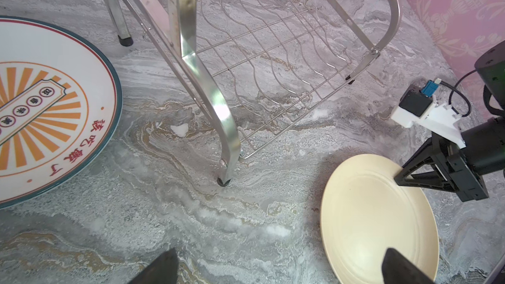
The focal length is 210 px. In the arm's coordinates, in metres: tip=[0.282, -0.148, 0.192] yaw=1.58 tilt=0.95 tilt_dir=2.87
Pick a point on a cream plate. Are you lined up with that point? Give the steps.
Cream plate: pixel (375, 215)
Spot straight below the gripper: (226, 250)
Offset right in the picture ≈ 0.228 m
Offset up in the picture ≈ 0.043 m
Picture right, in the arm's axes = (cos(yaw), sin(yaw)) = (cos(1.58), sin(1.58)) = (-0.009, 1.000)
Picture up, in the arm's axes = (-sin(yaw), cos(yaw)) = (-1.000, -0.009)
Move = offset right * picture right + offset up * picture up = 0.228 * (-0.009, 1.000) + 0.043 * (-1.000, -0.009) = (-0.045, 0.228) m
Goal = tip + move = (0.282, -0.148) + (-0.045, 0.228) = (0.237, 0.080) m
Distance to move = sqrt((-0.045)^2 + 0.228^2) = 0.232 m
Lined up (within 0.02 m)? 0.232 >= 0.02, so no
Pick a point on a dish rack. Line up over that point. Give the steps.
Dish rack: pixel (241, 36)
Spot straight below the gripper: (226, 250)
Offset right in the picture ≈ -0.006 m, ignoring height (the point only appears right of the landing spot because of the viewpoint)
Offset up in the picture ≈ 0.318 m
Picture right, in the arm's axes = (cos(yaw), sin(yaw)) = (cos(1.58), sin(1.58)) = (-0.009, 1.000)
Picture up, in the arm's axes = (-sin(yaw), cos(yaw)) = (-1.000, -0.009)
Move = offset right * picture right + offset up * picture up = -0.006 * (-0.009, 1.000) + 0.318 * (-1.000, -0.009) = (-0.318, -0.009) m
Goal = tip + move = (0.282, -0.148) + (-0.318, -0.009) = (-0.036, -0.157) m
Distance to move = sqrt((-0.318)^2 + (-0.009)^2) = 0.318 m
Lined up to begin with (within 0.02 m)? 0.318 >= 0.02, so no
